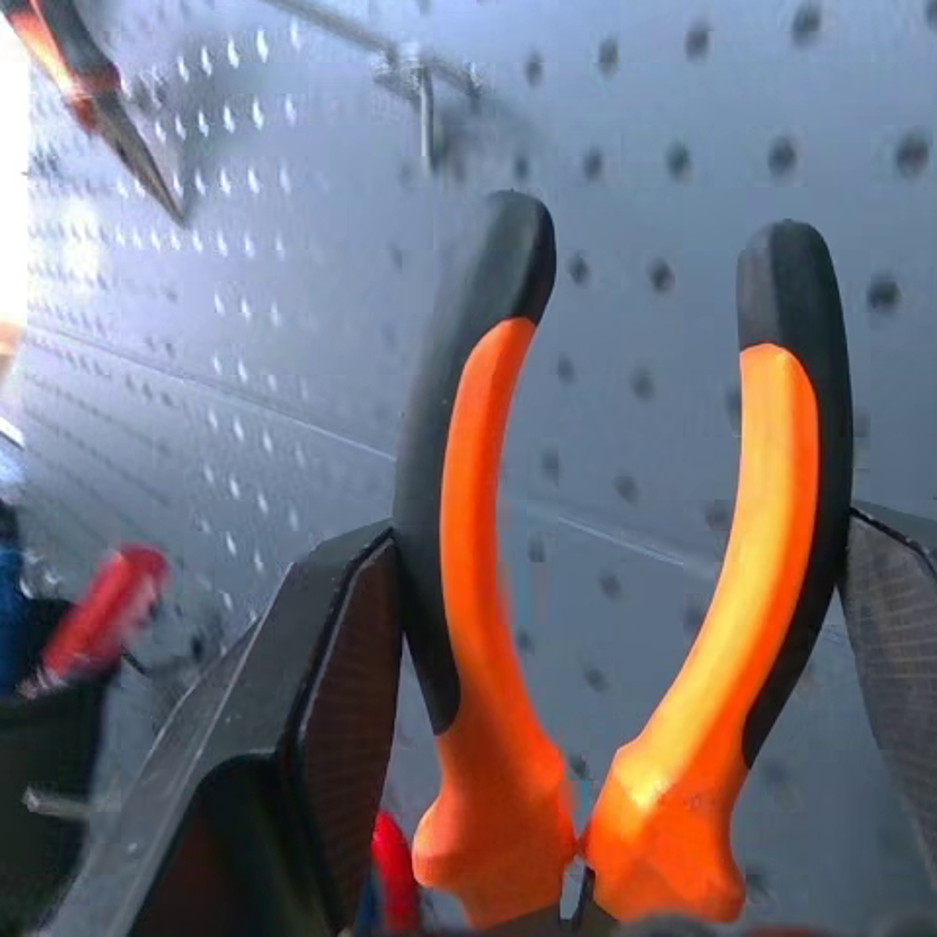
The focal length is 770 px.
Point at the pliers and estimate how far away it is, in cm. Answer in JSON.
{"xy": [92, 108], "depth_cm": 33.3}
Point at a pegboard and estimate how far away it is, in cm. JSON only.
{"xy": [217, 362], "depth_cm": 31.1}
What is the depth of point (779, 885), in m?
0.150
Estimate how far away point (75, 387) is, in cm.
44.9
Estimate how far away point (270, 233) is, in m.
0.278
